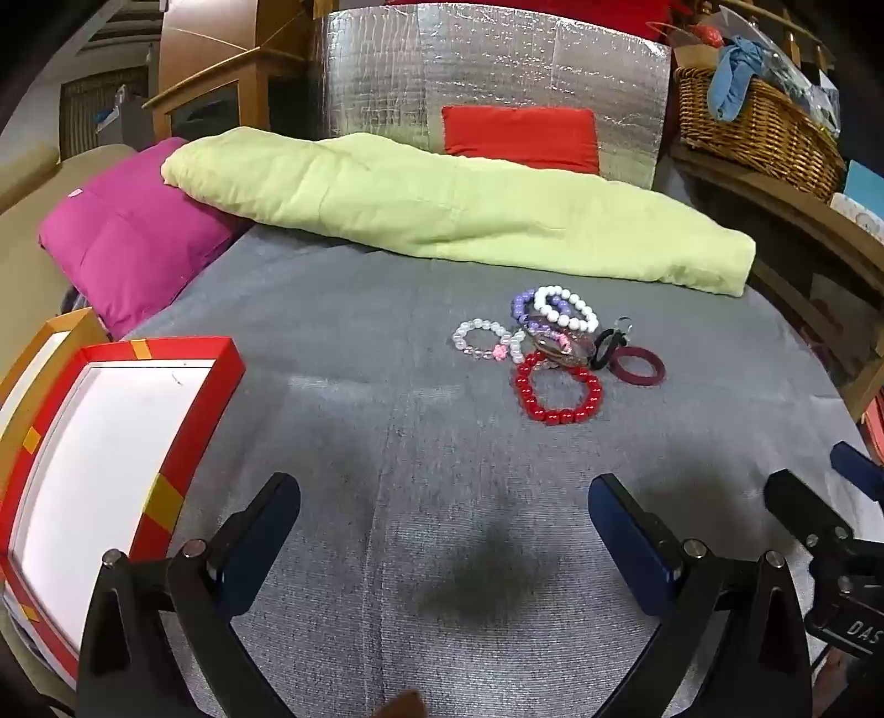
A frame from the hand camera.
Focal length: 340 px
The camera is 15.9 cm above the bed.
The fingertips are 4.4 cm off the bed.
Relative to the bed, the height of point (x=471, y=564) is 0.0 cm.
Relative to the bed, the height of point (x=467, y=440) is 0.0 cm.
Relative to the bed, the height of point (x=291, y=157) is 13.5 cm.
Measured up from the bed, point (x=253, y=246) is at 2.0 cm.
